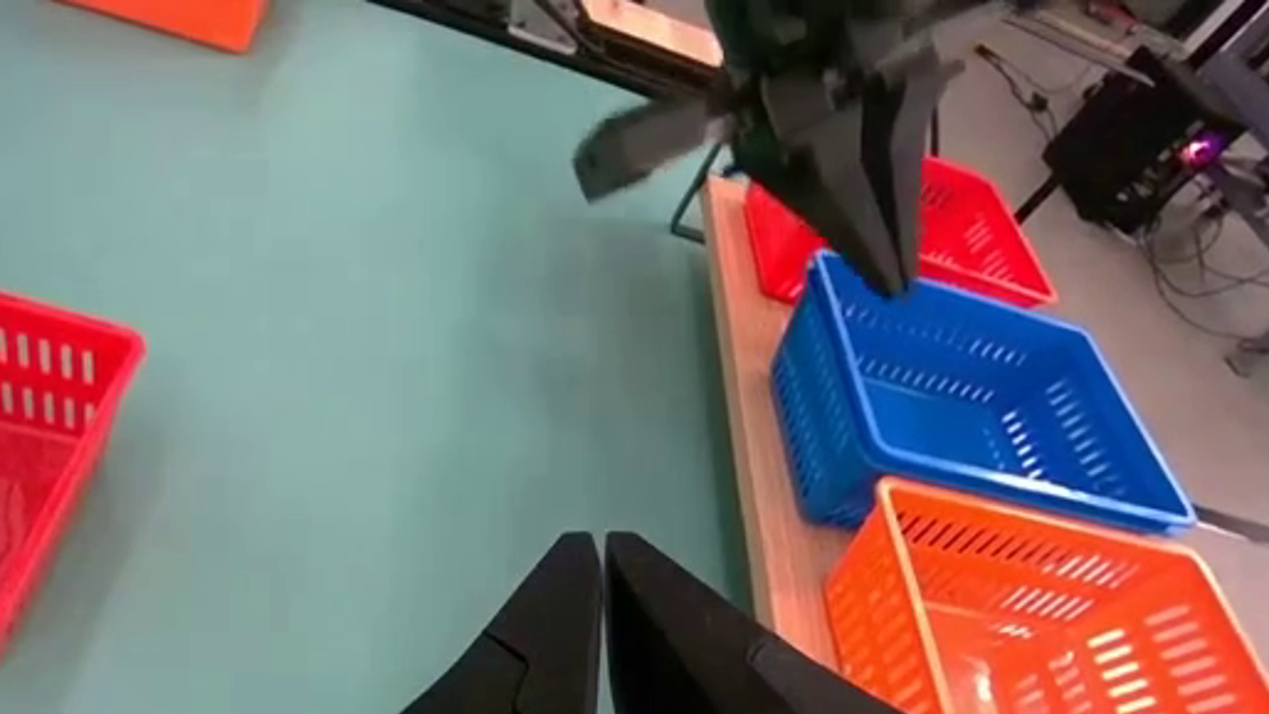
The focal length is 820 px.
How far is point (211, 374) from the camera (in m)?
0.325
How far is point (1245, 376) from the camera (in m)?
2.445
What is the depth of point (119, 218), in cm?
35.7
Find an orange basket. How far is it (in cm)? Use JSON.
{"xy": [1025, 618], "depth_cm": 33.3}
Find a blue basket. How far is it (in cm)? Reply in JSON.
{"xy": [949, 391], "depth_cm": 40.3}
